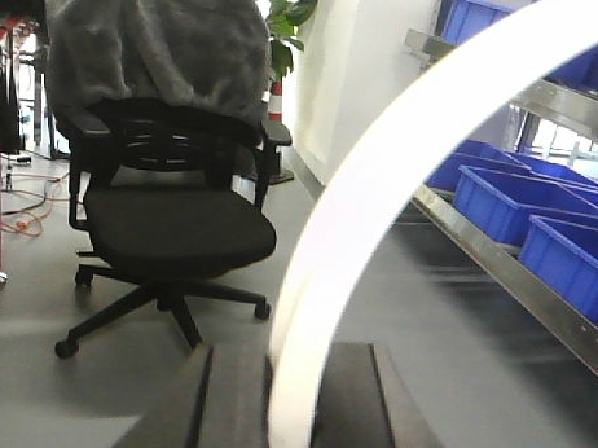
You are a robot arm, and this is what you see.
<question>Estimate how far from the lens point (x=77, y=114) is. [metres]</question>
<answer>About 1.64 m.</answer>
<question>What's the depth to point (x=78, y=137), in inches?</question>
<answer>About 66 in.</answer>
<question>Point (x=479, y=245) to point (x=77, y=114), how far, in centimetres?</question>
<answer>About 129 cm.</answer>
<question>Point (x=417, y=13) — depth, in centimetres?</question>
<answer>About 271 cm.</answer>
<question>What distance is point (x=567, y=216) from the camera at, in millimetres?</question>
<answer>About 2149 mm.</answer>
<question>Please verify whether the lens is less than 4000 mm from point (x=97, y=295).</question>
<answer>Yes.</answer>
